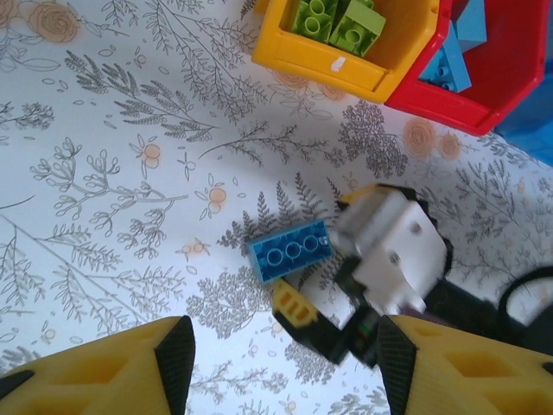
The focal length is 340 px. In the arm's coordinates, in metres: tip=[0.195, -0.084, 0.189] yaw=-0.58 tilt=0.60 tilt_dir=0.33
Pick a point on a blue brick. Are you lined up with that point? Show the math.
Blue brick: at (279, 254)
Where the gripper would land if lowered straight down: (194, 255)
Gap right in the image ≈ 0.062 m
Gap up in the image ≈ -0.001 m
Image right, in the arm's axes = (cos(yaw), sin(yaw)) = (cos(-0.58), sin(-0.58)) = (0.836, -0.548)
Image up, in the arm's axes = (-sin(yaw), cos(yaw)) = (0.548, 0.836)
Move = gap right × image right + gap up × image up = 0.062 × (0.836, -0.548) + (-0.001) × (0.548, 0.836) = (0.051, -0.035) m
Goal = tip + move = (0.195, -0.084) + (0.051, -0.035) = (0.246, -0.119) m
Distance to move = √(0.051² + (-0.035)²) = 0.062 m
Lined up (within 0.02 m)? 0.062 ≥ 0.02, so no
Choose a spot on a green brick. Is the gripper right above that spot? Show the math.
Green brick: at (358, 29)
Where the gripper would land if lowered straight down: (194, 255)
Gap right in the image ≈ 0.121 m
Gap up in the image ≈ 0.175 m
Image right, in the arm's axes = (cos(yaw), sin(yaw)) = (cos(-0.58), sin(-0.58)) = (0.836, -0.548)
Image up, in the arm's axes = (-sin(yaw), cos(yaw)) = (0.548, 0.836)
Move = gap right × image right + gap up × image up = 0.121 × (0.836, -0.548) + 0.175 × (0.548, 0.836) = (0.197, 0.080) m
Goal = tip + move = (0.195, -0.084) + (0.197, 0.080) = (0.392, -0.004) m
Distance to move = √(0.197² + 0.080²) = 0.213 m
Lined up (within 0.02 m)? 0.213 ≥ 0.02, so no
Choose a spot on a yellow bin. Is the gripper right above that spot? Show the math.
Yellow bin: at (371, 77)
Where the gripper would land if lowered straight down: (194, 255)
Gap right in the image ≈ 0.134 m
Gap up in the image ≈ 0.139 m
Image right, in the arm's axes = (cos(yaw), sin(yaw)) = (cos(-0.58), sin(-0.58)) = (0.836, -0.548)
Image up, in the arm's axes = (-sin(yaw), cos(yaw)) = (0.548, 0.836)
Move = gap right × image right + gap up × image up = 0.134 × (0.836, -0.548) + 0.139 × (0.548, 0.836) = (0.188, 0.043) m
Goal = tip + move = (0.195, -0.084) + (0.188, 0.043) = (0.383, -0.041) m
Distance to move = √(0.188² + 0.043²) = 0.193 m
Lined up (within 0.02 m)? 0.193 ≥ 0.02, so no
